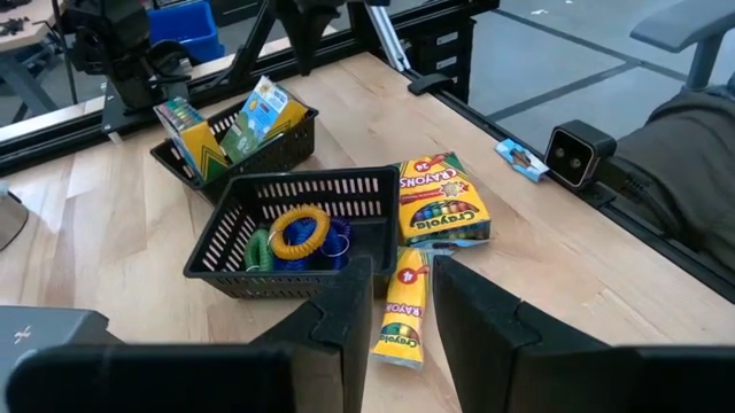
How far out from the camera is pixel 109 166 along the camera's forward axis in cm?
49.2

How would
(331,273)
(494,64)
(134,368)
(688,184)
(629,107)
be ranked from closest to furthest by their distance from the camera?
(134,368) < (331,273) < (688,184) < (629,107) < (494,64)

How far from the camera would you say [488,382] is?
6.9 centimetres

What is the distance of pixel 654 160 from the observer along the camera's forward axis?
60.8cm

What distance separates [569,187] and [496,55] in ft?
7.496

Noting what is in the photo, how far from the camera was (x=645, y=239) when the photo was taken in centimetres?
29.9

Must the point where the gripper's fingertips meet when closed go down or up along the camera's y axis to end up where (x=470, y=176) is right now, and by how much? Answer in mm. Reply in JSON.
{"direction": "up", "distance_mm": 54}

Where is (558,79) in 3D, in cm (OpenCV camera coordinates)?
(102.8, -71.3, 201.9)

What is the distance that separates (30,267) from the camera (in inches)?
14.92

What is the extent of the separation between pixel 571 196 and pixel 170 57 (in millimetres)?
654

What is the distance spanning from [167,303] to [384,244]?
0.645 ft

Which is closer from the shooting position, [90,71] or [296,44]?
[296,44]

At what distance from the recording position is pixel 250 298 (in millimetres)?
307

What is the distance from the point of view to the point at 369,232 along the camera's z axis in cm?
34.4

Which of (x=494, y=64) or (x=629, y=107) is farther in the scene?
(x=494, y=64)

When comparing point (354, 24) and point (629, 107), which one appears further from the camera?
point (629, 107)

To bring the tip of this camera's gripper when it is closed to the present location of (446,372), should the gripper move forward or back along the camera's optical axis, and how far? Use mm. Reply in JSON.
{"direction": "forward", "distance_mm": 140}

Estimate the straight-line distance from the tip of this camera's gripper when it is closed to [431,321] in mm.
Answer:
182

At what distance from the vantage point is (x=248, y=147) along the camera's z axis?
1.327 feet

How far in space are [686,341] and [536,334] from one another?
262 millimetres

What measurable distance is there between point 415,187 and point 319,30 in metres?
0.202

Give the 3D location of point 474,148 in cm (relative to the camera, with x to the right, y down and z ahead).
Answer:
(11.6, -6.8, 41.3)

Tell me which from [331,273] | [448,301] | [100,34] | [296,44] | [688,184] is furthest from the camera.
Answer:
[688,184]

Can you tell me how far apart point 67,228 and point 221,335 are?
265mm

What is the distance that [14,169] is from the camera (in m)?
0.516

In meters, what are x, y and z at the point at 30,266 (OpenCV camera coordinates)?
(-0.351, 0.059, 0.379)

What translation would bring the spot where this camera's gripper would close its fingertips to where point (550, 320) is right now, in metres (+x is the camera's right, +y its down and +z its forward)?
(0.022, 0.001, -0.043)
